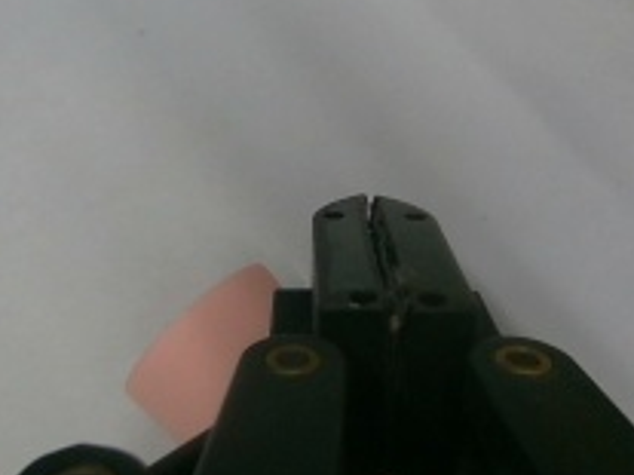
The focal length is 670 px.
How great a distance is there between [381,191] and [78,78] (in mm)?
68

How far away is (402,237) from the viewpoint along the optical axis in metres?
0.089

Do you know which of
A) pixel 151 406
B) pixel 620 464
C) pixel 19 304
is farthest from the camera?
pixel 19 304

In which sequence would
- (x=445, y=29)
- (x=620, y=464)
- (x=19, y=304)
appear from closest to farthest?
(x=620, y=464), (x=19, y=304), (x=445, y=29)

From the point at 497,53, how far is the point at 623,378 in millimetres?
73

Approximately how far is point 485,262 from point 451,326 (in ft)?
0.206

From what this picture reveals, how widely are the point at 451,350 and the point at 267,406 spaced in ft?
0.075

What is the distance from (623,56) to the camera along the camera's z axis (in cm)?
15.2

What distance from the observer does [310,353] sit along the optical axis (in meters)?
0.073

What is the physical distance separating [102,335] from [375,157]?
0.212 ft

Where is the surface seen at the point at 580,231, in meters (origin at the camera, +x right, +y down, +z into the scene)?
(0.054, -0.001, 0.138)

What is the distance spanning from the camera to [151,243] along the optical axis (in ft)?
0.426

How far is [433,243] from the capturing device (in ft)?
0.289

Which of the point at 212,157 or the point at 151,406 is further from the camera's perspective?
the point at 212,157

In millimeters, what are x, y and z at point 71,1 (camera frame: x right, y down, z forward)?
(-54, -52, 143)

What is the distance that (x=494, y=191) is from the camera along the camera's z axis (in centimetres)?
14.0

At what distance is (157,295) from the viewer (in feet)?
0.418

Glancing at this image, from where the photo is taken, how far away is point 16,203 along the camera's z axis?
0.130 metres

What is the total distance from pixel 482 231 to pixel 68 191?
84 mm

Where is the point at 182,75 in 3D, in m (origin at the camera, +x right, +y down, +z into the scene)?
(-0.029, -0.035, 0.141)

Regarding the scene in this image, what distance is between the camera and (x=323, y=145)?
0.456 feet

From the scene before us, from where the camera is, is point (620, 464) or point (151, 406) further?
point (151, 406)
